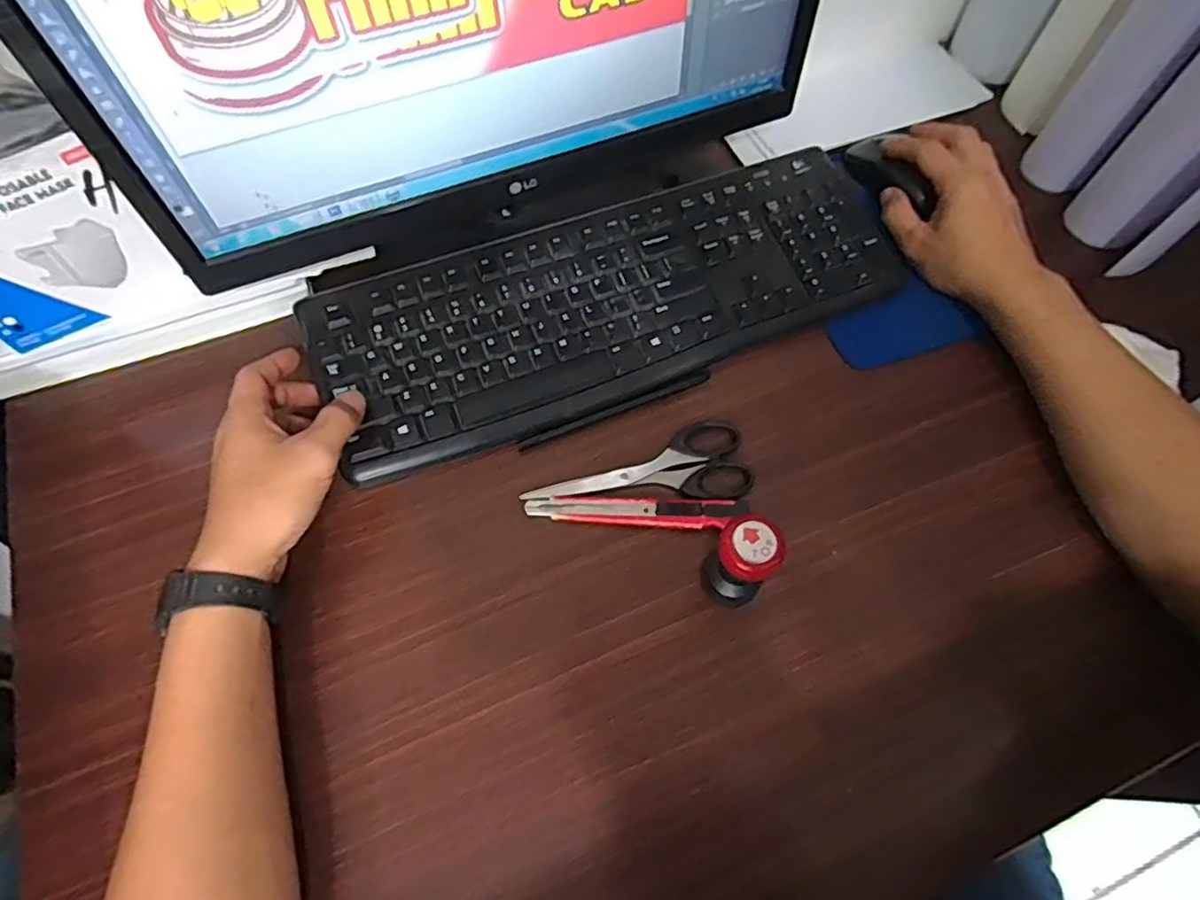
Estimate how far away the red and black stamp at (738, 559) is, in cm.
37.5
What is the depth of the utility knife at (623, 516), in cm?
42.1
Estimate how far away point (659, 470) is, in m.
0.429
